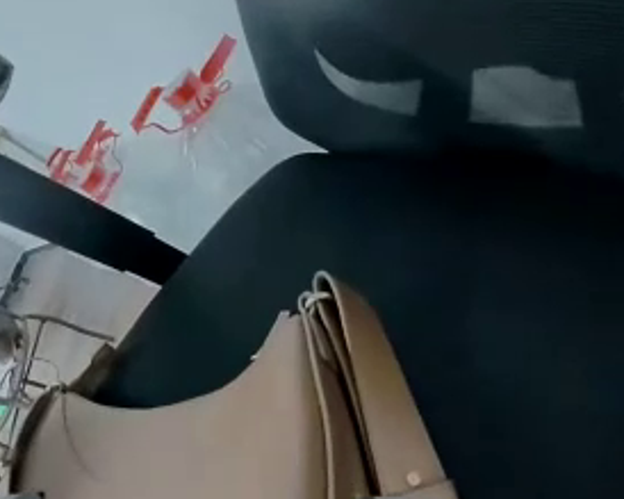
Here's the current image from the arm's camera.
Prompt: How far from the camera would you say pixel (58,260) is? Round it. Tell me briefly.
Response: Around 2.05 m.

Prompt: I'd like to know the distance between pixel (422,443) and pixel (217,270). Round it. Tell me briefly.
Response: Looks like 0.23 m.

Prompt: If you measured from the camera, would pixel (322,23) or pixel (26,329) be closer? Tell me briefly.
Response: Pixel (322,23) is nearer.

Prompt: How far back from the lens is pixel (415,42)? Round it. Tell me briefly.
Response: It's roughly 0.28 m from the lens.

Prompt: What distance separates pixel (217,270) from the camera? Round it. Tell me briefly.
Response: Close to 0.32 m.

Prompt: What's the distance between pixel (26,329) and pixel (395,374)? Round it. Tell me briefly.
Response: It comes to 1.08 m.

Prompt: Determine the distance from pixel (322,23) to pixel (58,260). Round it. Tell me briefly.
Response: It's about 2.54 m.

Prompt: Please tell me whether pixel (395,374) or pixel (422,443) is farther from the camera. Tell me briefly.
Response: The more distant is pixel (395,374).

